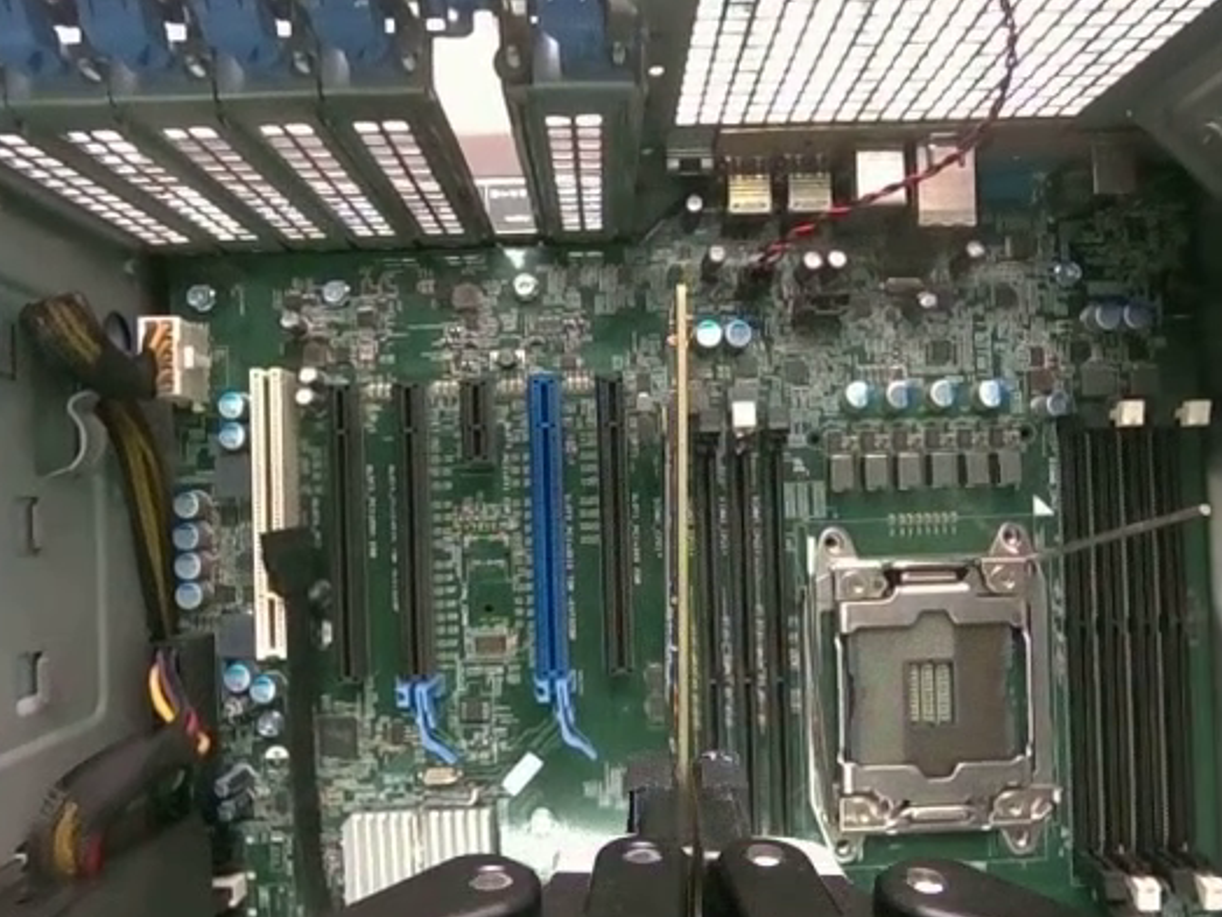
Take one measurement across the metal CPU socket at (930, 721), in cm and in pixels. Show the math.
Actual size ≈ 8.2 cm
Opposite edges: (920, 561), (938, 829)
Size in pixels = √((938 − 920)² + (829 − 561)²) = 269 px
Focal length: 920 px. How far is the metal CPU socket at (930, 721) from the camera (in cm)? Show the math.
Distance = focal length × actual size ÷ size in pixels = 920 × 8.2 ÷ 269 = 28.0 cm
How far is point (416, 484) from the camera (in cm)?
27.8
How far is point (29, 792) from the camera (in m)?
0.22
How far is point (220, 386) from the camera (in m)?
0.28
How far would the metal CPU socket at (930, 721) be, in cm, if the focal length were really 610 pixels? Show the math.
Distance = focal length × actual size ÷ size in pixels = 610 × 8.2 ÷ 269 = 18.6 cm
